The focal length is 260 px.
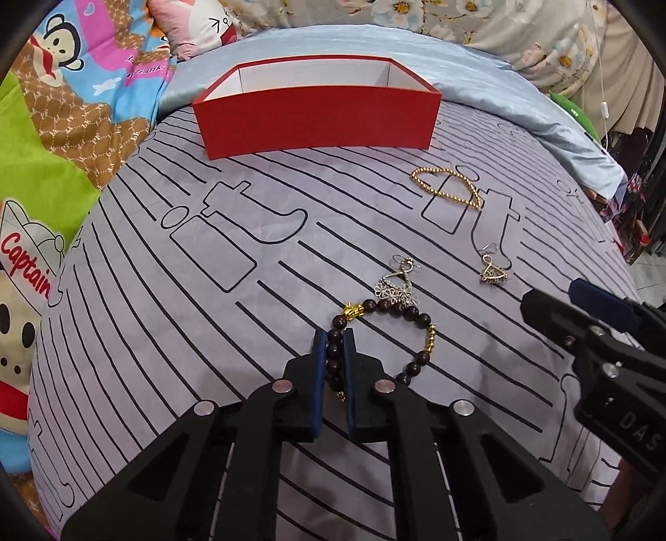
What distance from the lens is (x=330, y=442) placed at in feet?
0.335

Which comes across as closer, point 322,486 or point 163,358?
point 322,486

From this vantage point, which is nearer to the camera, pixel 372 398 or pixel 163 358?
pixel 372 398

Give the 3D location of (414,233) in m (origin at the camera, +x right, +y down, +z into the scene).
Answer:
(0.056, -0.025, 0.169)

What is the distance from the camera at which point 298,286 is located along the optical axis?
0.482ft

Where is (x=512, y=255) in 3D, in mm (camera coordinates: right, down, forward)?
(138, -11, 162)

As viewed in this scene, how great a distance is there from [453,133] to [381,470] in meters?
0.335

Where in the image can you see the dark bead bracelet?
[377,333]

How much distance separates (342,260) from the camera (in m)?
0.157

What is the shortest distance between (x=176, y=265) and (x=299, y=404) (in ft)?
0.445

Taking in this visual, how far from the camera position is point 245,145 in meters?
0.214

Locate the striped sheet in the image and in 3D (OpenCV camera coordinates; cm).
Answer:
[167,333], at (-10.0, 3.8, 12.7)

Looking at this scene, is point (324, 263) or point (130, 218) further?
point (130, 218)

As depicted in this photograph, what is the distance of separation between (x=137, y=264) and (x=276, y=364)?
13.1cm

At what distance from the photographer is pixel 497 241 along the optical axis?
169 millimetres

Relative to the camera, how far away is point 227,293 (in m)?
0.143

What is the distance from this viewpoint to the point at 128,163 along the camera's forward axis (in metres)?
0.233

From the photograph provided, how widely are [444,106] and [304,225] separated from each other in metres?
0.331

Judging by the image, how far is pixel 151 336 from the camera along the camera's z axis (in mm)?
125
